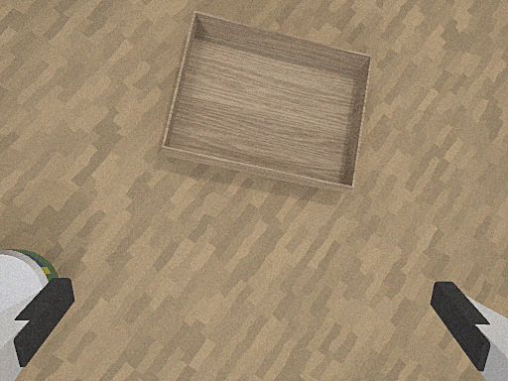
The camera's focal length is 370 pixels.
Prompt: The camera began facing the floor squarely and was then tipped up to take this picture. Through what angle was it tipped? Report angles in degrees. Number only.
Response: 11

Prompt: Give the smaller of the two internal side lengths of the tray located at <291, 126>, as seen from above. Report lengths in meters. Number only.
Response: 0.141

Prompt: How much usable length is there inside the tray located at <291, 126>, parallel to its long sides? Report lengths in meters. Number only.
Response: 0.186

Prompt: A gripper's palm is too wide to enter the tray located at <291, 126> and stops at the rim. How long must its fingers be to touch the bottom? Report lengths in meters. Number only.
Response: 0.029

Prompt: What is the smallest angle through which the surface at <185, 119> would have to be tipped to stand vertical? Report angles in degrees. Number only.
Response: 90

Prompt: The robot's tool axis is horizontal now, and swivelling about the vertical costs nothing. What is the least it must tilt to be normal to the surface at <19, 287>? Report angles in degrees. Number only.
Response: 90

